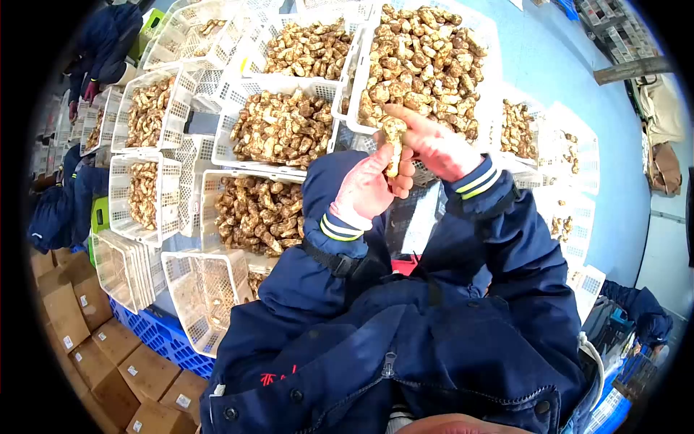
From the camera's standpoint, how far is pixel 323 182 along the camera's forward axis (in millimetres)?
402

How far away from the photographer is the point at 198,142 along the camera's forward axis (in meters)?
0.653

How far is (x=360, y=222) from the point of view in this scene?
31.8 cm

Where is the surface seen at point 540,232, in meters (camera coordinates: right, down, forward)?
(0.256, 0.023, 0.245)

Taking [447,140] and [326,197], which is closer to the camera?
[447,140]

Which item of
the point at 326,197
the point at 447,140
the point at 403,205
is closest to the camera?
the point at 447,140

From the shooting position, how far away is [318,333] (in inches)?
9.22

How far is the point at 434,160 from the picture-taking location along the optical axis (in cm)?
27.9

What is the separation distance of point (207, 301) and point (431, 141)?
97.6 cm

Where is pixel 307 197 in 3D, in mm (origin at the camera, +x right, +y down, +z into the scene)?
(-106, -37, 417)

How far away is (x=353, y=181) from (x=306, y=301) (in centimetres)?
17.9

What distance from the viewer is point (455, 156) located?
0.259 meters

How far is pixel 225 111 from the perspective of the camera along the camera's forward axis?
2.195ft

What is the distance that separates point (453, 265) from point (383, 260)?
18.4cm

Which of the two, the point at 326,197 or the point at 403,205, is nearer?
the point at 326,197

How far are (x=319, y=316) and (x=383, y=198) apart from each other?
201 millimetres

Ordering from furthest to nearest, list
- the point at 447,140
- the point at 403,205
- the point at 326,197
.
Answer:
the point at 403,205 > the point at 326,197 > the point at 447,140

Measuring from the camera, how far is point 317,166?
418 mm

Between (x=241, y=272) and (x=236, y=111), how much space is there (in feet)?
2.104

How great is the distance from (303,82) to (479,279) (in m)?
0.831

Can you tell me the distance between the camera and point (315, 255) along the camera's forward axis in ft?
1.015

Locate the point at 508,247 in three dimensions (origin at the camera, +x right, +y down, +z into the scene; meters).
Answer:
(0.209, 0.043, 0.270)
